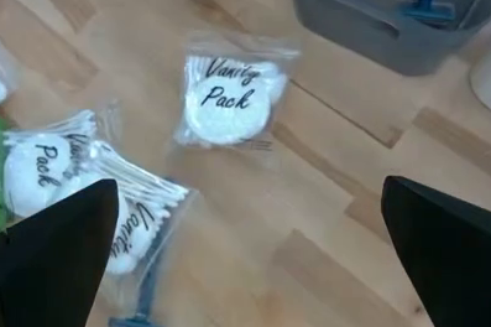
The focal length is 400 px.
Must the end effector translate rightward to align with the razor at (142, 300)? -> no
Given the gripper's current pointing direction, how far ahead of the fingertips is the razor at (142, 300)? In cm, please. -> 14.0 cm along the approach axis.
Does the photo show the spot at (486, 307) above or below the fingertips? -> In the photo, the spot at (486, 307) is below the fingertips.
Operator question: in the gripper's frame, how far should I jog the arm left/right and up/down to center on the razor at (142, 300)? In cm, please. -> It's 6.9 cm left and 16.6 cm down.
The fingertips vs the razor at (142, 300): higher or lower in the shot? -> In the shot, the fingertips appear higher than the razor at (142, 300).
